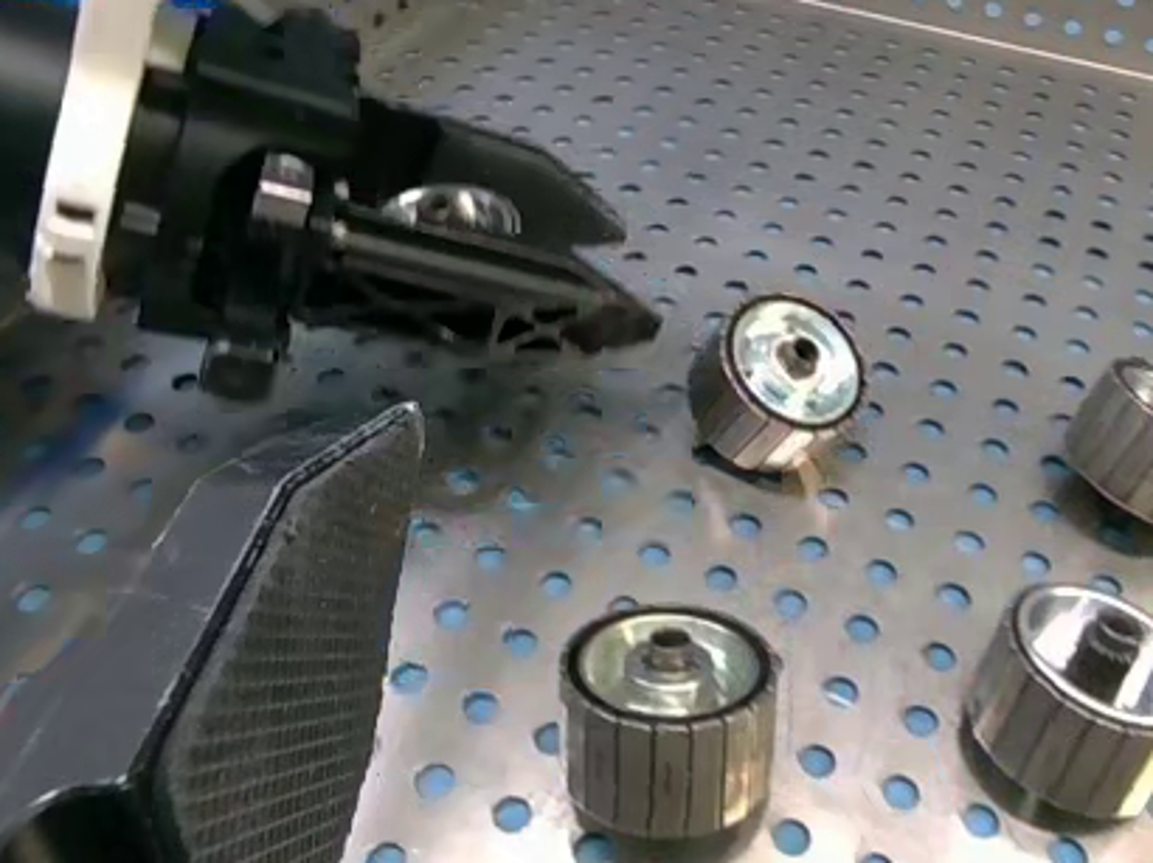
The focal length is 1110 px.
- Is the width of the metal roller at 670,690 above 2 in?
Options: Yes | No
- No
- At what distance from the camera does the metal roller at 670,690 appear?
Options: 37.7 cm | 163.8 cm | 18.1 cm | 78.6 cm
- 18.1 cm
